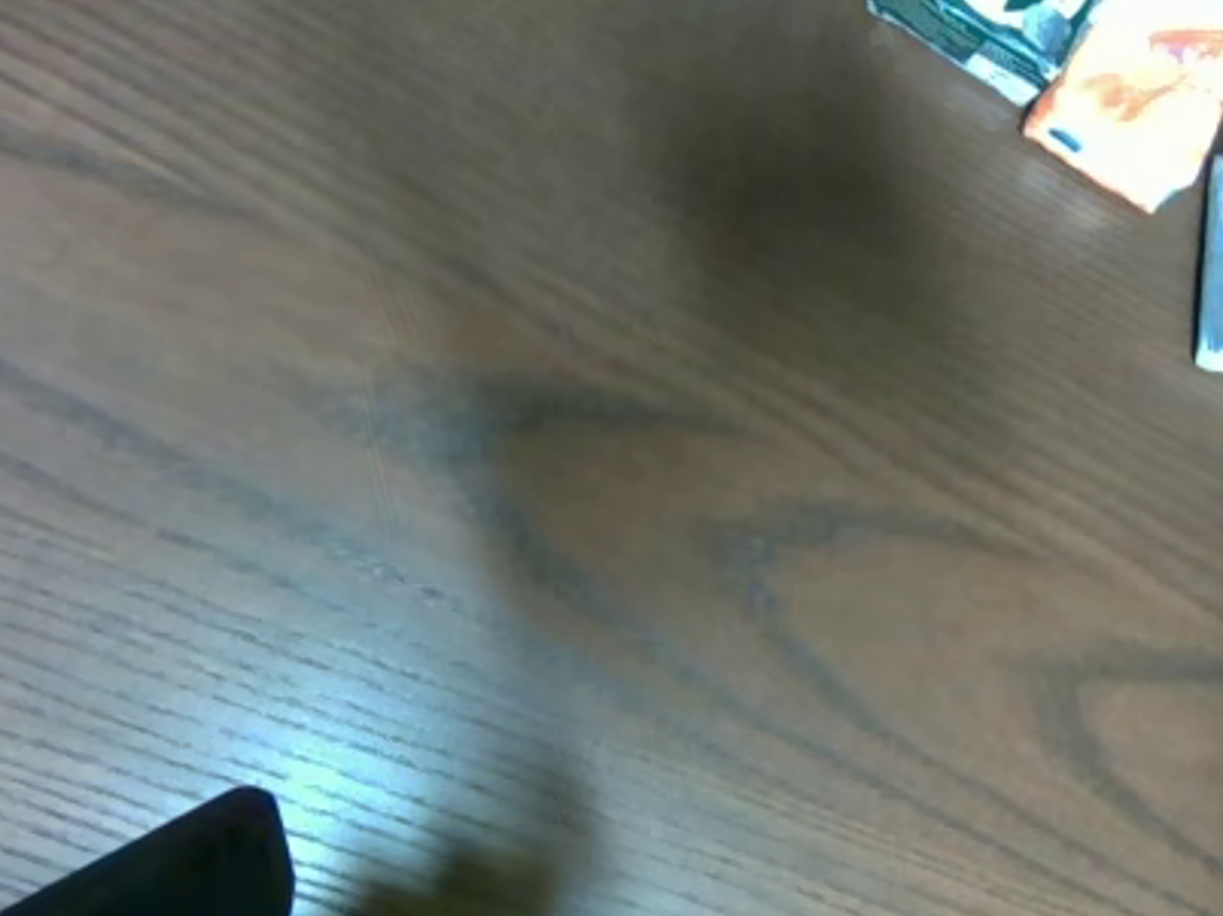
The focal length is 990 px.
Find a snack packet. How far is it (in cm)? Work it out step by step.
Pixel: (1130, 108)
Edge pixels: (1083, 30), (1222, 112)
Size in the image = √((1222 − 1083)² + (112 − 30)²) = 161 px
Actual size ≈ 5.2 cm
Distance from the camera = focal length × actual size ÷ size in the image = 990 × 5.2 ÷ 161 = 32.0 cm
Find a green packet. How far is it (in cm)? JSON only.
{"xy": [987, 1], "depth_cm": 29.0}
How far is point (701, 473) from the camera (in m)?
0.284
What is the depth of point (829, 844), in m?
0.287
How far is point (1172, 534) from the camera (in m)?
0.323
